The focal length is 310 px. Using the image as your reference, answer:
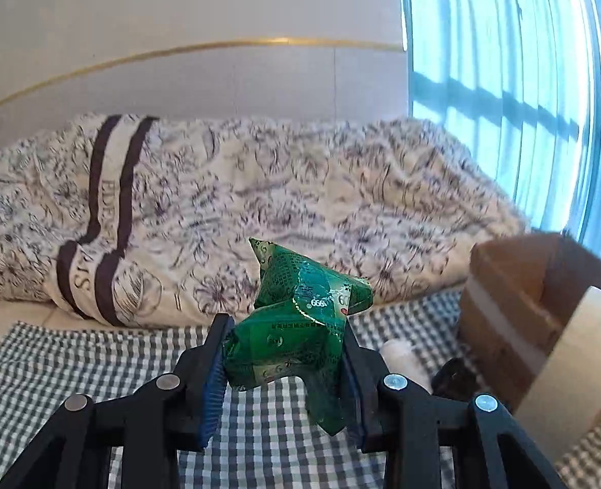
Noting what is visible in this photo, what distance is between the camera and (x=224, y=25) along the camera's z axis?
0.988m

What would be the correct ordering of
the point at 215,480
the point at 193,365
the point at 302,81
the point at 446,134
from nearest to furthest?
the point at 193,365 → the point at 215,480 → the point at 446,134 → the point at 302,81

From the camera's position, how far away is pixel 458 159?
0.792 m

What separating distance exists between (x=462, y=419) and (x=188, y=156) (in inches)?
30.60

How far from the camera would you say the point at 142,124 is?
762 millimetres

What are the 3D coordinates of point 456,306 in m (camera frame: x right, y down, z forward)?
(0.275, 0.108, 0.499)

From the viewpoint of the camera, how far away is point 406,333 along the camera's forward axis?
0.463m

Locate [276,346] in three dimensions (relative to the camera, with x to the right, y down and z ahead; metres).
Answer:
(-0.007, 0.032, 0.096)

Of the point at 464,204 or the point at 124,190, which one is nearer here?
the point at 464,204

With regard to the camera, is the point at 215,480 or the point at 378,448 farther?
the point at 215,480

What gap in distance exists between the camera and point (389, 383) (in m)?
0.077

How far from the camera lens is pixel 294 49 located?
1072mm

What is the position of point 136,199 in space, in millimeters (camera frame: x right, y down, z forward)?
(-379, -105, 658)

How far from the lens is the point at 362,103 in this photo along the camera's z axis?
3.943 feet

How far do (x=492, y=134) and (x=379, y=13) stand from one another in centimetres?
86.5

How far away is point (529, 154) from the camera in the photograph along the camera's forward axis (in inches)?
59.24

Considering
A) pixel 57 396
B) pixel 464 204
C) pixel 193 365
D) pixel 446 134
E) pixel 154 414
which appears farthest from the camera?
pixel 446 134

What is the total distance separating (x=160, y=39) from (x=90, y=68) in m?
0.331

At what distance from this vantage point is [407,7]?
107.6 cm

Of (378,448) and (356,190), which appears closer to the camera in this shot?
(378,448)

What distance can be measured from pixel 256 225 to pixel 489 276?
1.430ft

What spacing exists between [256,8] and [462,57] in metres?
1.010

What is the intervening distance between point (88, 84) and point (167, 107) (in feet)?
1.290
